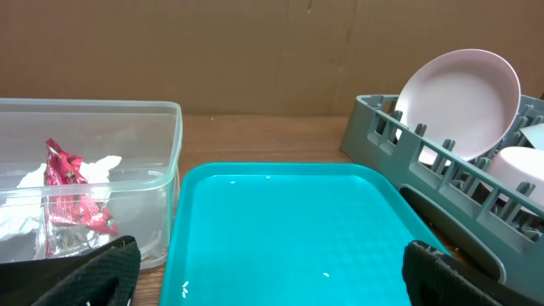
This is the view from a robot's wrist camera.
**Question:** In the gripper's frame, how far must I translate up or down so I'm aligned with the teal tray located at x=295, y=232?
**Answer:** 155 mm down

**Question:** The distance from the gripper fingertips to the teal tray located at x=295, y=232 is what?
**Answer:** 240 mm

